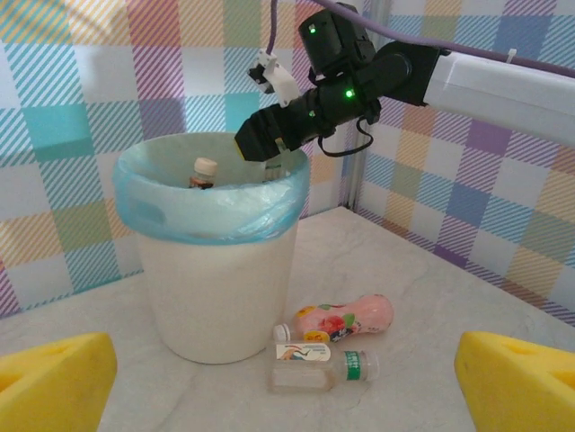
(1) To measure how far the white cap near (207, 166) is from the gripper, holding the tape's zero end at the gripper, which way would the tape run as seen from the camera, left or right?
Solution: left
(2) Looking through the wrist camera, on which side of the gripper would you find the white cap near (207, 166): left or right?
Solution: left
